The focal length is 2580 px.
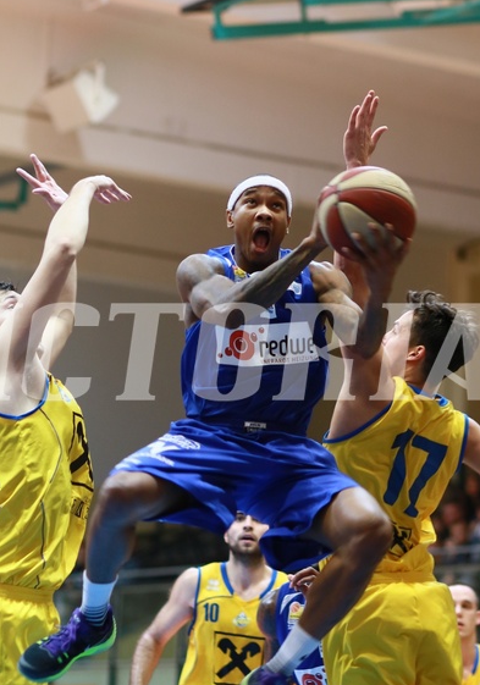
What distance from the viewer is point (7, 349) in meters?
11.1

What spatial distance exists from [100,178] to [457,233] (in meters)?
19.9

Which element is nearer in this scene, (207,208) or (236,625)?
(236,625)

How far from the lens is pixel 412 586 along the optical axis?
35.5ft

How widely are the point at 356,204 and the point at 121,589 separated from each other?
48.1 ft

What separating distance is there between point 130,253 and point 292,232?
2.48 m

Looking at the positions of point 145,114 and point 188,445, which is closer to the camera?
point 188,445

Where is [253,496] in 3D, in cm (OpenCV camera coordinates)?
(5, 57, 956)

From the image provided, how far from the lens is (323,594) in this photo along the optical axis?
8883mm

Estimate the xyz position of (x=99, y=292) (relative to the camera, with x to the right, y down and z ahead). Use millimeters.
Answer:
(-1519, -541, 27872)

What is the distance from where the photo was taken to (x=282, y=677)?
348 inches

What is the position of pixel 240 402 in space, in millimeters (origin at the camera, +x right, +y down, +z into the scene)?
(0, 226, 9715)

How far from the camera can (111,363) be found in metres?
25.3

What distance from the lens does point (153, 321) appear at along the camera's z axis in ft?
88.1

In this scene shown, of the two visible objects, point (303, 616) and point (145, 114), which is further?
point (145, 114)

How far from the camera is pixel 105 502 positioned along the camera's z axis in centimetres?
909

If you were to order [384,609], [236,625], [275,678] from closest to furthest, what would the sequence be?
[275,678] < [384,609] < [236,625]

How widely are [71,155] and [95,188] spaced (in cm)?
1332

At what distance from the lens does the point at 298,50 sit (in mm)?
25358

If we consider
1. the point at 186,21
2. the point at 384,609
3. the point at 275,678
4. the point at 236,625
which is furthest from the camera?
the point at 186,21

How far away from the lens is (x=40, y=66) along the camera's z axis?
24.0 meters

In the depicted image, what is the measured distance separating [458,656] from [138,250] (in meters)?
17.8

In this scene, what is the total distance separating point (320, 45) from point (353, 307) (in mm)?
15513
